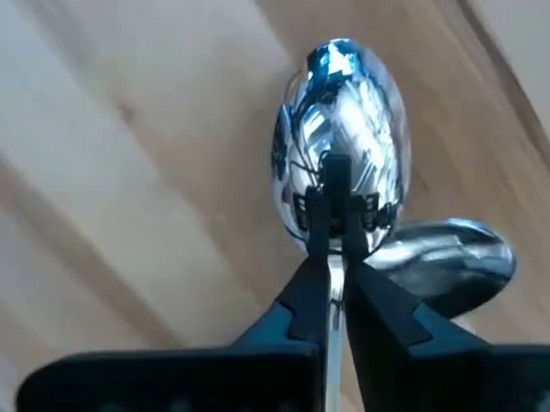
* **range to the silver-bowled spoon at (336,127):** 8.5 centimetres
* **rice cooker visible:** no
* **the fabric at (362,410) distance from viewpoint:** not visible
